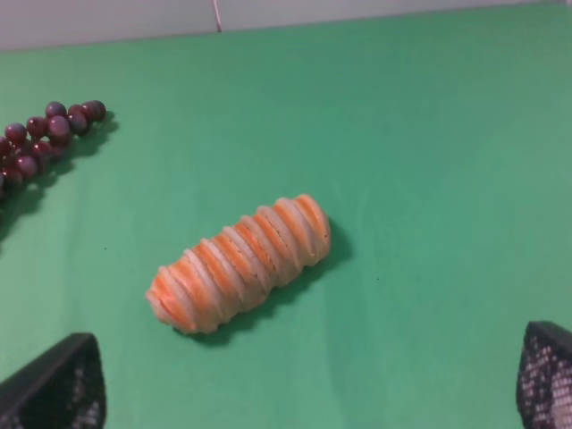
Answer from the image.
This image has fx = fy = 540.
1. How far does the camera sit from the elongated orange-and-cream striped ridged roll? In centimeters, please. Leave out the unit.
37.6
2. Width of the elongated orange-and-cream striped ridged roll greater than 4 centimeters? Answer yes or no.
Yes.
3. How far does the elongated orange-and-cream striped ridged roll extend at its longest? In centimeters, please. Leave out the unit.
14.1
